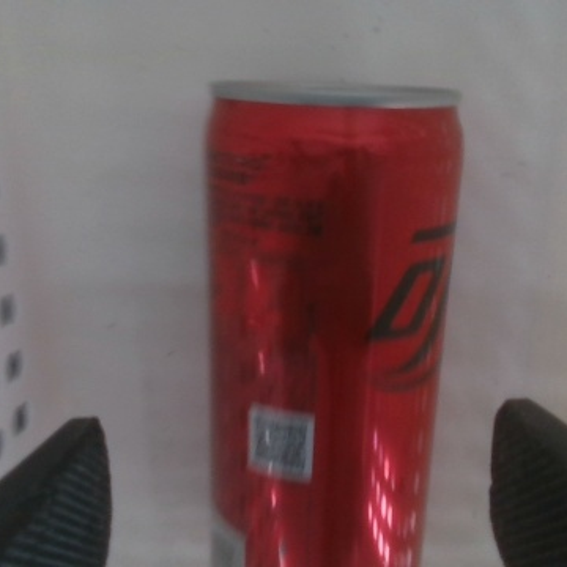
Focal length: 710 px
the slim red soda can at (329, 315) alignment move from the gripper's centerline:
0.6 centimeters right / 1.0 centimeters up.
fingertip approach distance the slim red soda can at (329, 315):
4.3 centimeters.
